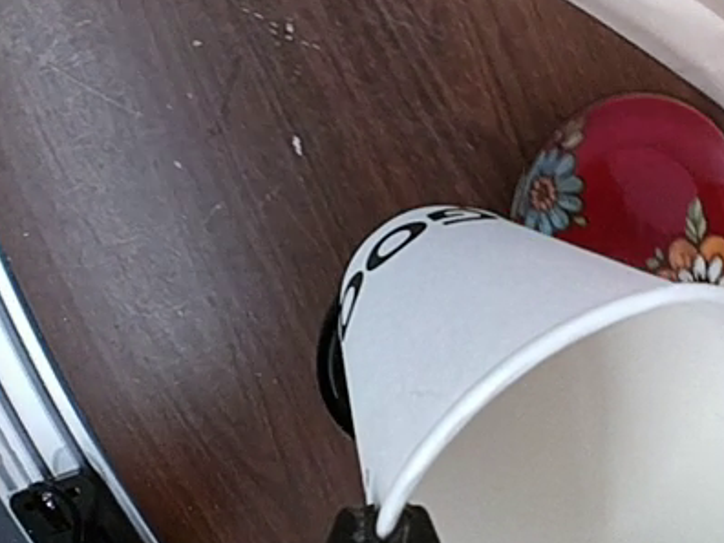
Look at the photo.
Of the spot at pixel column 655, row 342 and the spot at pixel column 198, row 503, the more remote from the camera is the spot at pixel column 198, row 503.
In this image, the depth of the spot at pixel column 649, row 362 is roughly 14 cm.
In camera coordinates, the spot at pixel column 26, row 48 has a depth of 30 cm.
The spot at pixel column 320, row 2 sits 30 cm from the camera.
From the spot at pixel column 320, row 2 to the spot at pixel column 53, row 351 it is 25 cm.
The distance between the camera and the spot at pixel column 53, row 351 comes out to 33 cm.
